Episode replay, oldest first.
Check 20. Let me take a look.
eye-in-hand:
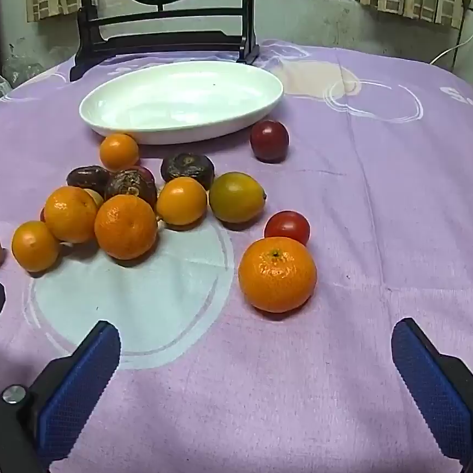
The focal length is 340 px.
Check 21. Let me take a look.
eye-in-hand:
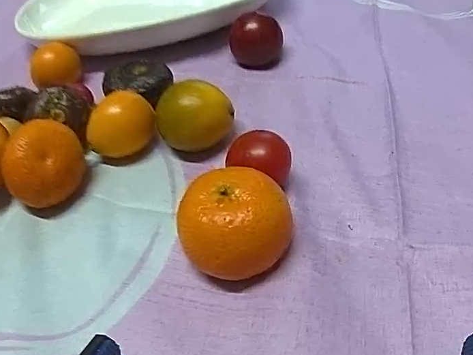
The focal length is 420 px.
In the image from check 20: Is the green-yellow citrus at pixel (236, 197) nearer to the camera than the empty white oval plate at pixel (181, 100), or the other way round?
green-yellow citrus
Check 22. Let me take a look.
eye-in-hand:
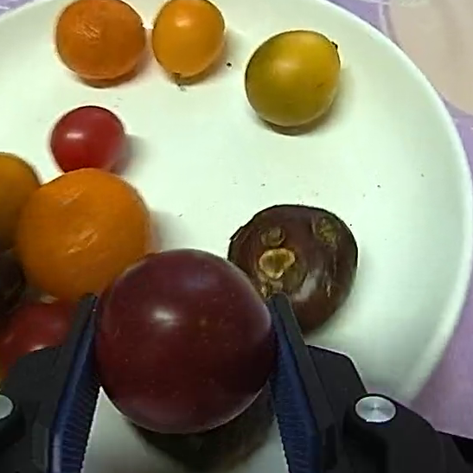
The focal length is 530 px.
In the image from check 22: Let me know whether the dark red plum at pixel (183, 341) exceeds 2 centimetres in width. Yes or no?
Yes.
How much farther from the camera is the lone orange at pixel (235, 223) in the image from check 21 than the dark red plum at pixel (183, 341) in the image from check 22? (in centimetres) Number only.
5.6
